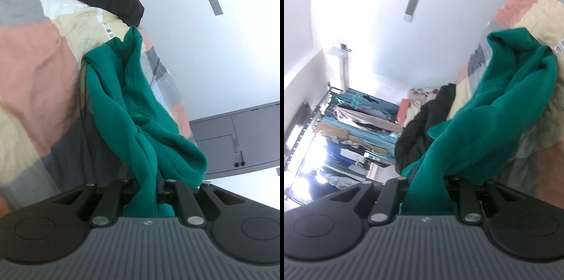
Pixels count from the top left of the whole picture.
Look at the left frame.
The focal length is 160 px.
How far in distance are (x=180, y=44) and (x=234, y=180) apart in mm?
1469

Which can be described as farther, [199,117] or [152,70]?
[199,117]

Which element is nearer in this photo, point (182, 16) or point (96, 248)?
point (96, 248)

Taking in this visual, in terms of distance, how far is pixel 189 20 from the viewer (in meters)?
1.214

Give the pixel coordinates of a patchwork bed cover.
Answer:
[26,71]

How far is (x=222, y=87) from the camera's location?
5.489 ft

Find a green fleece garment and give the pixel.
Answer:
[127, 103]

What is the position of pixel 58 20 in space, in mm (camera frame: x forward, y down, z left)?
(255, -270, 193)

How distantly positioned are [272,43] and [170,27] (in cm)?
113.8

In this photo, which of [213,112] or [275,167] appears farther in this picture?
[213,112]

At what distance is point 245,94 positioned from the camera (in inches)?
63.83

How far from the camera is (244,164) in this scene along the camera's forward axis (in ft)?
4.357

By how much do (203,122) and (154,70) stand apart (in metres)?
1.571

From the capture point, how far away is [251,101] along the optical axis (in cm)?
165.3

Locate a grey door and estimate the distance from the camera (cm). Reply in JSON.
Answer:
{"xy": [256, 137], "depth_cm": 142.7}

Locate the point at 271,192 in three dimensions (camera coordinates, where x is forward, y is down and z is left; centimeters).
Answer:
(98.5, 45.8, -111.3)

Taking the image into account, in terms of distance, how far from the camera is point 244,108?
1.763m

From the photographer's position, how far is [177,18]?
4.037 ft

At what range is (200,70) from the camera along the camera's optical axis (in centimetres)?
159.3

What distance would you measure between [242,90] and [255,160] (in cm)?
88.0
